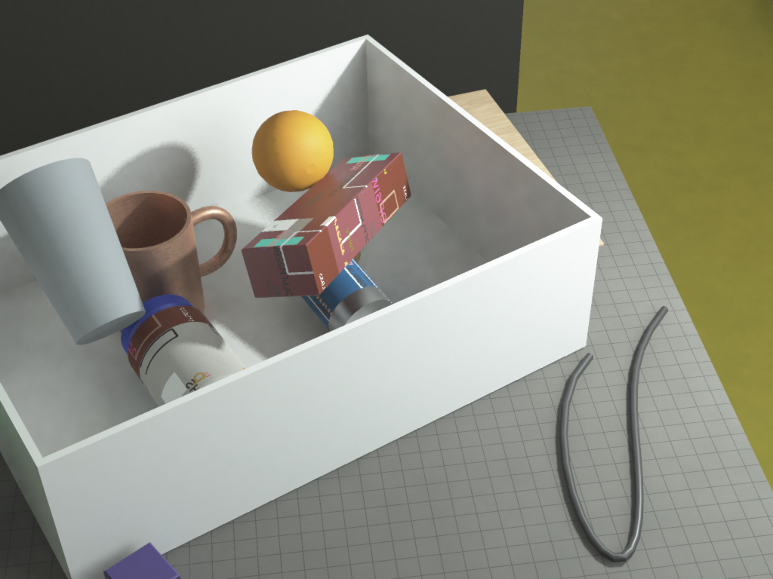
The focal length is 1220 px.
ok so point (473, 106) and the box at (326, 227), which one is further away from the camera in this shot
It would be point (473, 106).
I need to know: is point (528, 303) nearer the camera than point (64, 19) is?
Yes.
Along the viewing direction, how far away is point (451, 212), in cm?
I'd estimate 99.5 cm.
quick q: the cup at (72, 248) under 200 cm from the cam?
Yes.
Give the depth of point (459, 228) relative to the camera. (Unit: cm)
It's about 99.4 cm away.
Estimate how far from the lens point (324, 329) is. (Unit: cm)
It's about 91.7 cm away.
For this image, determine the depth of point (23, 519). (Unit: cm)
79.2 cm.
